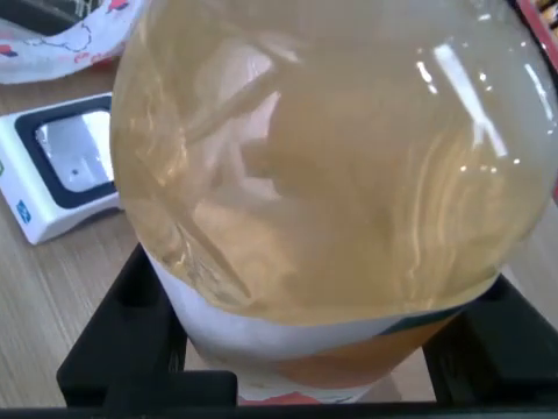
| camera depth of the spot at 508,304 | 7.9 centimeters |
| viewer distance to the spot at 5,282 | 28.9 centimeters |
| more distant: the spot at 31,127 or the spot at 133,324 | The spot at 31,127 |
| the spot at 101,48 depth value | 35.7 centimeters |
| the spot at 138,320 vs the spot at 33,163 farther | The spot at 33,163 |
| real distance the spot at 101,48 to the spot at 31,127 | 11.6 centimeters |
